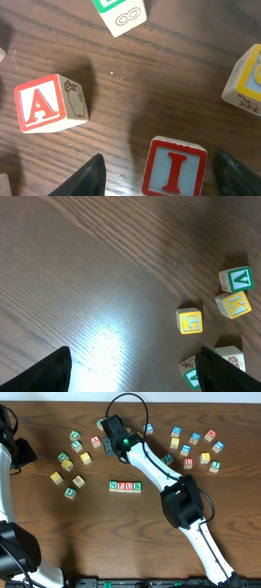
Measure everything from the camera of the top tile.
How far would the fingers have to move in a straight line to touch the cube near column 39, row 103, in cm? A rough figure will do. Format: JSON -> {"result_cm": 7}
